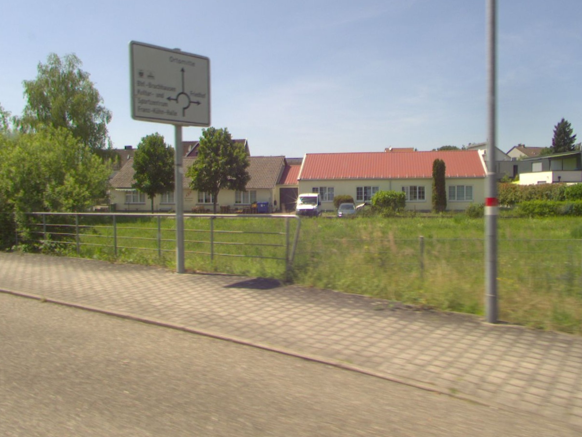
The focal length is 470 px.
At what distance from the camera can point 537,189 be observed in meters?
52.0

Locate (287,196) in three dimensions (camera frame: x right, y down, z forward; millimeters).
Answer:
(-316, -2523, 56242)

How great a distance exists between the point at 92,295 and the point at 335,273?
145 inches

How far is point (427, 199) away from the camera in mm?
51438

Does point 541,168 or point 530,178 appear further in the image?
point 541,168

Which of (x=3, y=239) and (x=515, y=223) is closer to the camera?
(x=3, y=239)

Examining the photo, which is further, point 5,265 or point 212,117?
point 5,265

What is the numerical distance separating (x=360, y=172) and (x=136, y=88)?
47281 mm

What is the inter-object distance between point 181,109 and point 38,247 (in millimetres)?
7232

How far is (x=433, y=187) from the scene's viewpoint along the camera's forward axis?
162ft

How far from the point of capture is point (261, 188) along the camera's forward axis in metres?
54.8

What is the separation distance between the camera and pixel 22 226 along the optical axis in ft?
42.0

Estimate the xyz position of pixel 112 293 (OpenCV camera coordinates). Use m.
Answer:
(-2.62, 1.06, 7.11)

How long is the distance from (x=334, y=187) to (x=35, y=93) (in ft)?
99.0

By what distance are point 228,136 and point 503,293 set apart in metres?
40.5

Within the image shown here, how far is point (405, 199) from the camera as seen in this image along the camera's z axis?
50.5 meters

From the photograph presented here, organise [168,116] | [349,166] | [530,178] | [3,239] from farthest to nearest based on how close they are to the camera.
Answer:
[530,178]
[349,166]
[3,239]
[168,116]

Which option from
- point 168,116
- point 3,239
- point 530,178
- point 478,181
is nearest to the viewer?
point 168,116

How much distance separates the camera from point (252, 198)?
55.3 metres

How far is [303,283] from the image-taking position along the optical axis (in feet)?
25.1

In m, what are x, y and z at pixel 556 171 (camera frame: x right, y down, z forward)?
(33.10, -5.72, 58.08)

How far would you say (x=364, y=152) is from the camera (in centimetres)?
5758

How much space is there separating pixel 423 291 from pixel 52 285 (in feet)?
19.5
